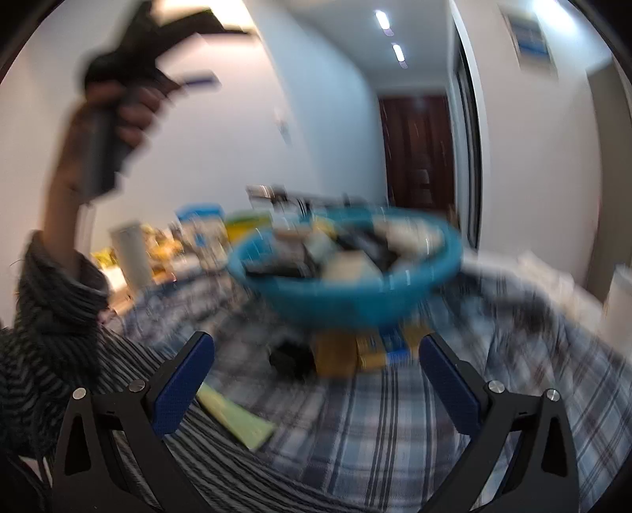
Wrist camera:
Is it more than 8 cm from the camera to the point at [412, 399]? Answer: Yes
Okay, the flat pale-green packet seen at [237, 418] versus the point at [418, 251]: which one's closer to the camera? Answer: flat pale-green packet seen at [237, 418]
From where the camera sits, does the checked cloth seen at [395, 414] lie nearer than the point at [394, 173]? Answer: Yes
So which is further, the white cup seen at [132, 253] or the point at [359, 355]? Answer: white cup seen at [132, 253]
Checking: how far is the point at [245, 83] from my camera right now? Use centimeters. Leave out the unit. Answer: 101.2
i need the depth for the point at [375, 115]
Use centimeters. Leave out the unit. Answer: 324.2
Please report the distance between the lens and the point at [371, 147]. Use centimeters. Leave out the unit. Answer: 309.9
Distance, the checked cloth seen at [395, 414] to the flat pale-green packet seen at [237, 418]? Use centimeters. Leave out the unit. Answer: 13.7
